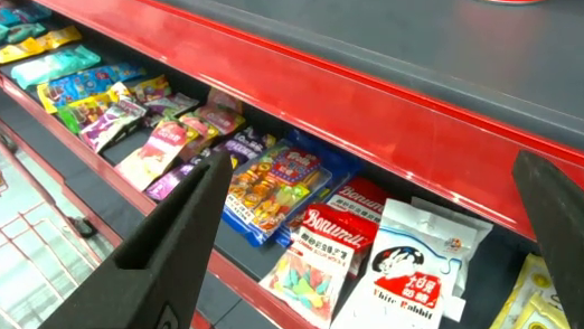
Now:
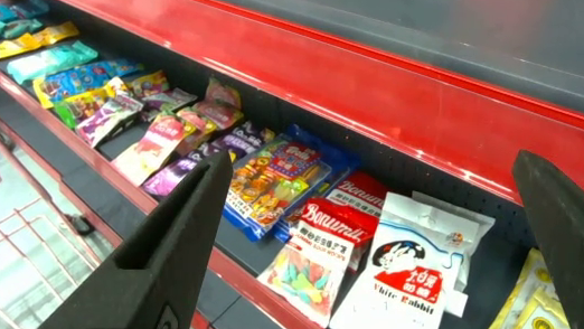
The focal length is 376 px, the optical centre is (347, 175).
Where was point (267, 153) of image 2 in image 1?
[269, 159]
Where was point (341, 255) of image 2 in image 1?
[342, 261]
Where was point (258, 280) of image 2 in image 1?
[260, 285]
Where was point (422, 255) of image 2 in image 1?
[421, 261]
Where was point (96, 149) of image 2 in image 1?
[100, 154]
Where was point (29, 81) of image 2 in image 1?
[33, 86]
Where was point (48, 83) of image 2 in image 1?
[52, 88]
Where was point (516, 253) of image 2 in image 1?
[513, 259]
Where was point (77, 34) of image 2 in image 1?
[80, 38]
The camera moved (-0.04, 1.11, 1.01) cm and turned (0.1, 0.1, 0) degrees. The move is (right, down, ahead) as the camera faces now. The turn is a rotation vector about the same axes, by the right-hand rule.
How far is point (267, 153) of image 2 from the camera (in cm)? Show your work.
Match in image 1: (269, 159)
Lens distortion: small
Without the rotation = (269, 159) rotated by (-0.1, -0.1, 0) degrees = (268, 160)
Shift in y = 160 − 153 = 7 px, too small to triangulate
Estimated depth ≈ 71.0 cm
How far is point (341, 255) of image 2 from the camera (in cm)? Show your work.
Match in image 1: (342, 261)
Lens distortion: small
Without the rotation = (342, 261) rotated by (-0.1, -0.1, 0) degrees = (341, 262)
Shift in y = 262 − 255 = 7 px, too small to triangulate
Estimated depth ≈ 53.2 cm
